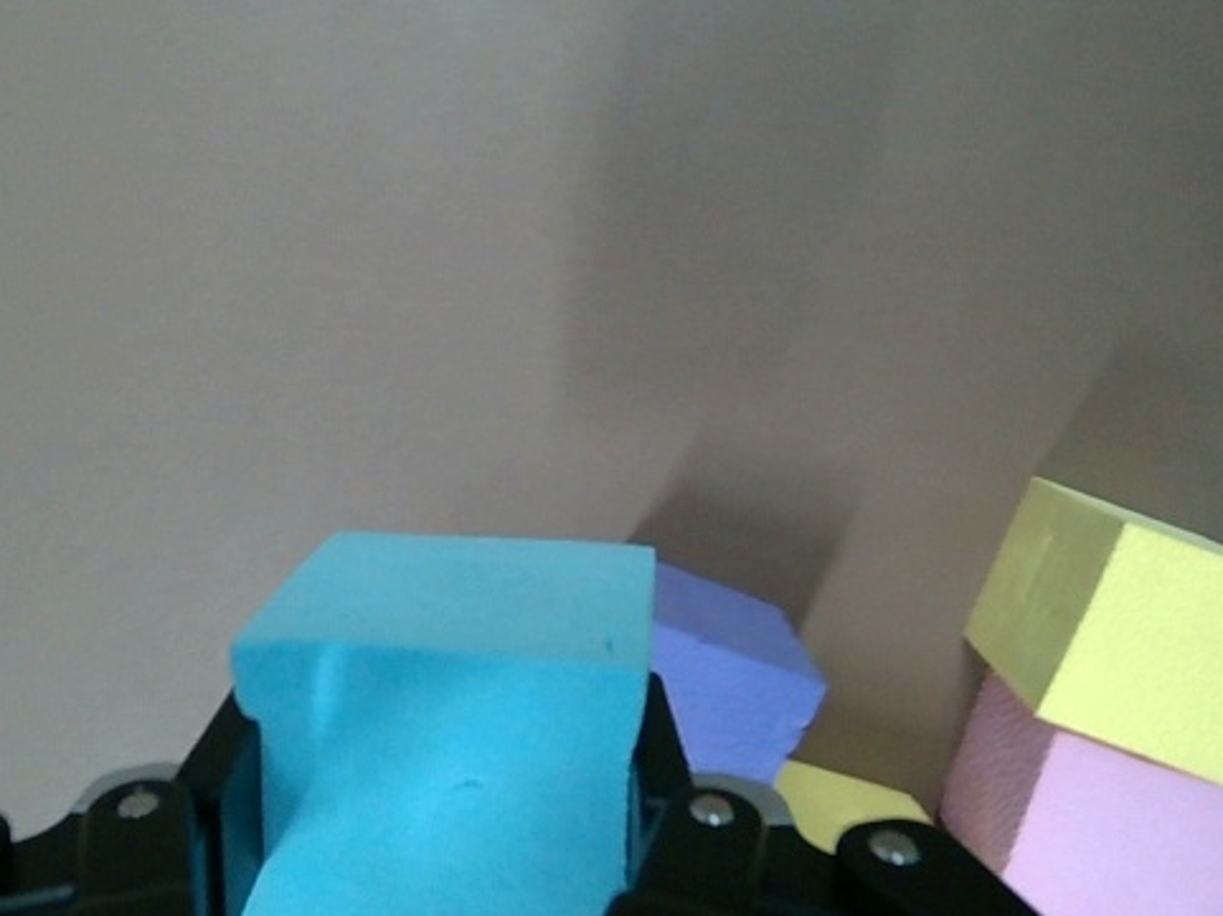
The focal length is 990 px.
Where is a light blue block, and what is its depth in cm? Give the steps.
Pixel: (445, 686)
Edge pixels: (262, 753), (627, 762)
Size in the image = sqrt((627 - 262)**2 + (762 - 753)**2) = 365 px
Actual size ~ 5.0 cm
Depth = focal length * actual size / size in the image = 990 * 5.0 / 365 = 13.6 cm
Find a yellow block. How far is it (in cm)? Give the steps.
Pixel: (1150, 640)
Edge pixels: (1101, 740), (1184, 532)
Size in the image = sqrt((1184 - 1101)**2 + (740 - 532)**2) = 224 px
Actual size ~ 6.2 cm
Depth = focal length * actual size / size in the image = 990 * 6.2 / 224 = 27.4 cm
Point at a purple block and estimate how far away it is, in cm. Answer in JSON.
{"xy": [744, 683], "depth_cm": 26.9}
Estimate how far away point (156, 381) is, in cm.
32.4
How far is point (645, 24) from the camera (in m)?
0.304
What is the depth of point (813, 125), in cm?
30.7
